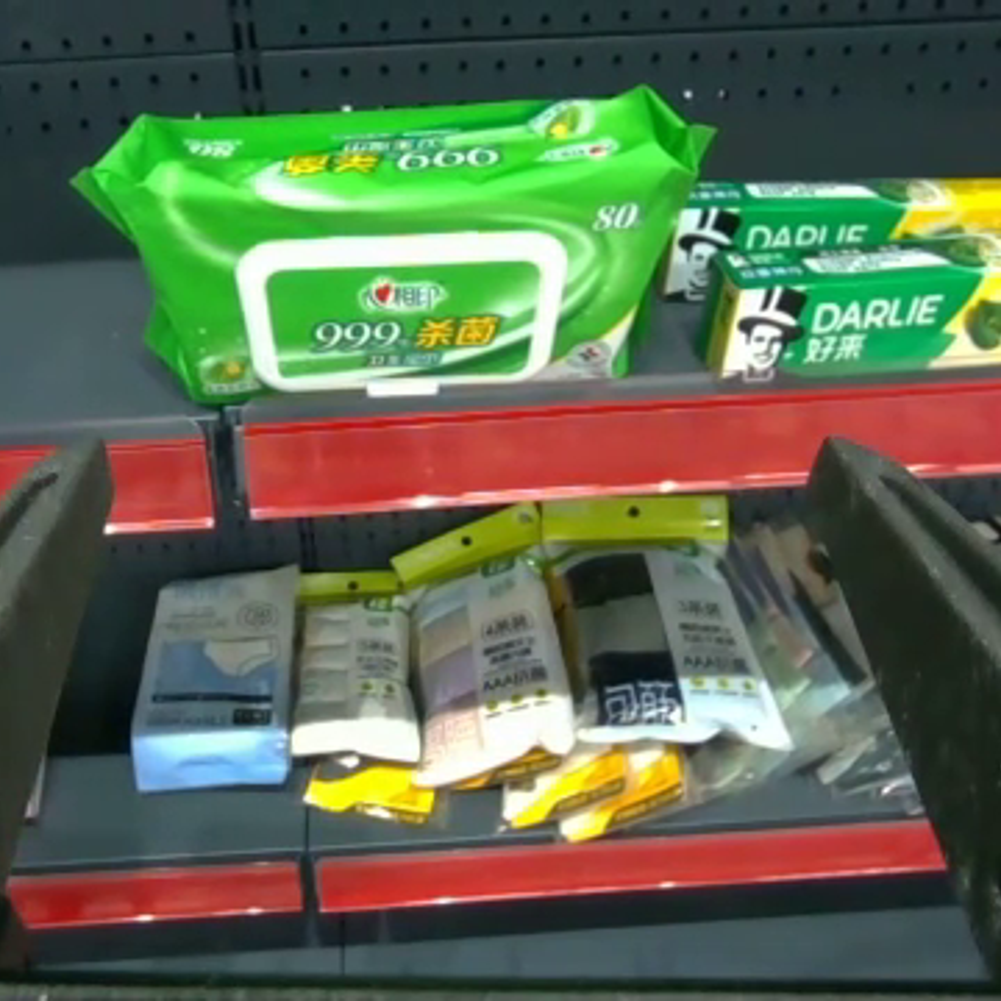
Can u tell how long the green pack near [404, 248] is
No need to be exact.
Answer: Roughly 7 inches
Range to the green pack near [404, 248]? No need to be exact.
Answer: Roughly 12 inches
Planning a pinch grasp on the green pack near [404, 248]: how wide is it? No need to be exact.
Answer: Roughly 4 inches
